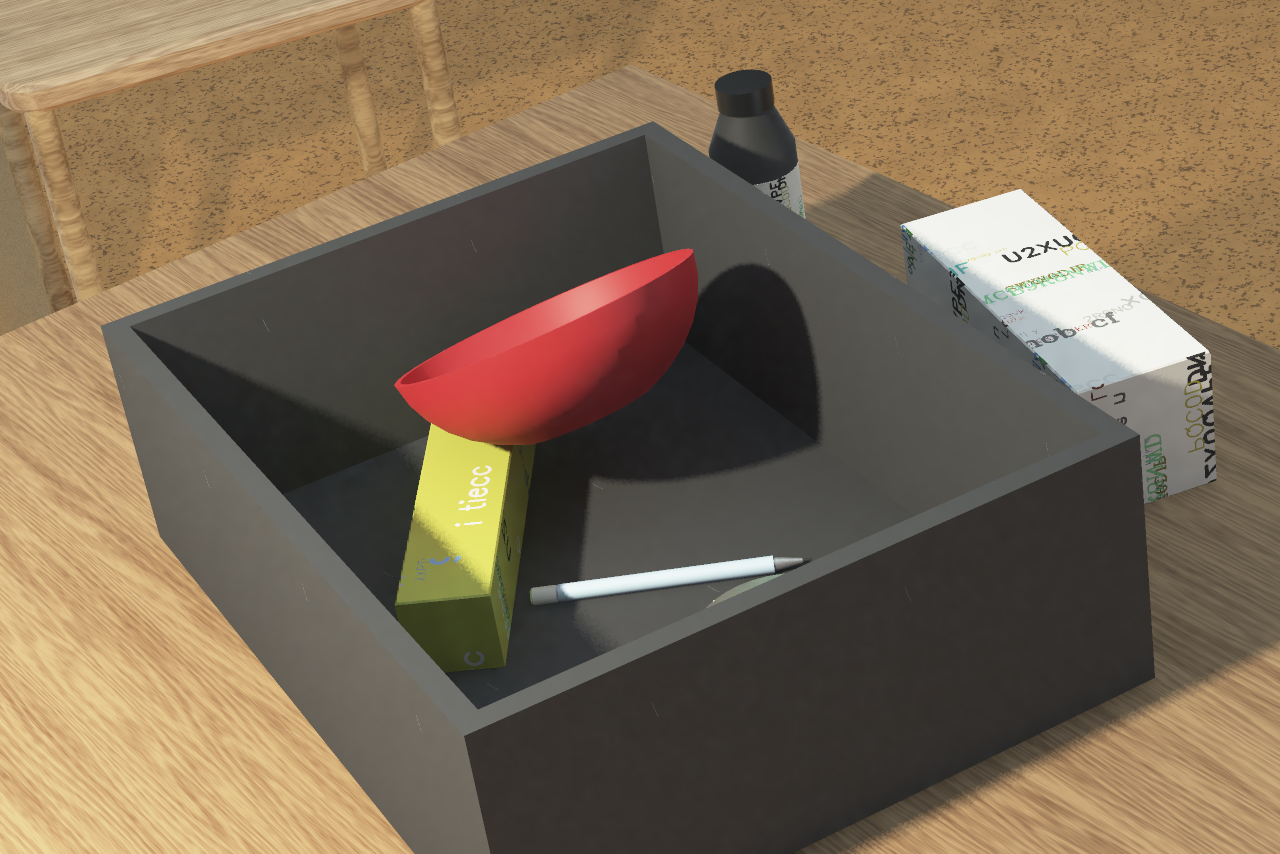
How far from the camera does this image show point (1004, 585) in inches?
43.39

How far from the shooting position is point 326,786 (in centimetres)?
118.8

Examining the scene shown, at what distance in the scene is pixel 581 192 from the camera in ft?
4.601

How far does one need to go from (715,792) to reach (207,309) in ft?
1.304

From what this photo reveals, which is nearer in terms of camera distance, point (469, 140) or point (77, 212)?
point (469, 140)

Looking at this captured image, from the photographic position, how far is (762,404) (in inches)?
54.90

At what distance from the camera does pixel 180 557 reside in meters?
1.349

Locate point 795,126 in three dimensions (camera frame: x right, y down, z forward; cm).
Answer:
(18.6, -35.9, 334.1)

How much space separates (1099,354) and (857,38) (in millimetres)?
2318

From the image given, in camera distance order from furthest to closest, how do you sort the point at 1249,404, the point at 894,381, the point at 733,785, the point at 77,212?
1. the point at 77,212
2. the point at 1249,404
3. the point at 894,381
4. the point at 733,785

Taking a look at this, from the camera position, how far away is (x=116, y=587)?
1.346 m

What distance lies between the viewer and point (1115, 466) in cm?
110.5

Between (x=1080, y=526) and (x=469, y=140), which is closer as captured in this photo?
(x=1080, y=526)

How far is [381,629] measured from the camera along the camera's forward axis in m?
1.066

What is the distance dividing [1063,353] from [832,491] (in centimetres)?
13.0

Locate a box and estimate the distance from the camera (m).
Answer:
[1073,326], 1.286 m

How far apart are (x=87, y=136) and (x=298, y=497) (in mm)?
2342

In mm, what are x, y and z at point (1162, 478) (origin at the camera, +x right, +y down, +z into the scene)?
(238, 23, 1275)
